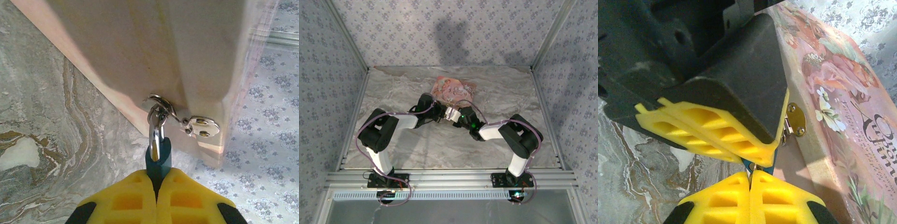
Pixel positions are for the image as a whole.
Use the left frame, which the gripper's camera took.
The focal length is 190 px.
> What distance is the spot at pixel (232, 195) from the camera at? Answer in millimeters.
Around 622 millimeters.
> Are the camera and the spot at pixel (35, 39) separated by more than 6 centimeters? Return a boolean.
True
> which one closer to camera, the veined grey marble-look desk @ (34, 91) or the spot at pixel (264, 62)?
The veined grey marble-look desk @ (34, 91).
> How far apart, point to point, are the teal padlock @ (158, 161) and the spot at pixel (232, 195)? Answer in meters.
Around 0.657 meters.
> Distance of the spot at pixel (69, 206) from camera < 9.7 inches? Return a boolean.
True
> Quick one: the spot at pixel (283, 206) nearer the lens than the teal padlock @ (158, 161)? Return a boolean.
False
